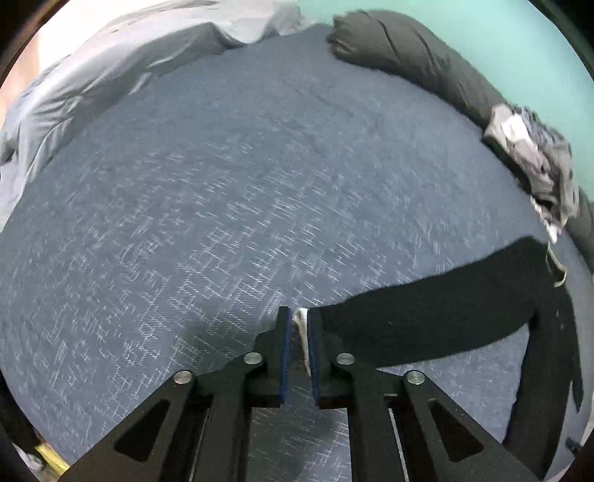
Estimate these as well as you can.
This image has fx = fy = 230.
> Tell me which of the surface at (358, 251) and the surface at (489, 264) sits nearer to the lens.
the surface at (358, 251)
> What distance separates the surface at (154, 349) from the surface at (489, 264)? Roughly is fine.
0.42 m
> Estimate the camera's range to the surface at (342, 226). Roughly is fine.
0.23 m
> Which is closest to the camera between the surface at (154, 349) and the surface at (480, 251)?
the surface at (154, 349)
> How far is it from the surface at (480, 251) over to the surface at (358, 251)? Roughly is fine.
0.25 m
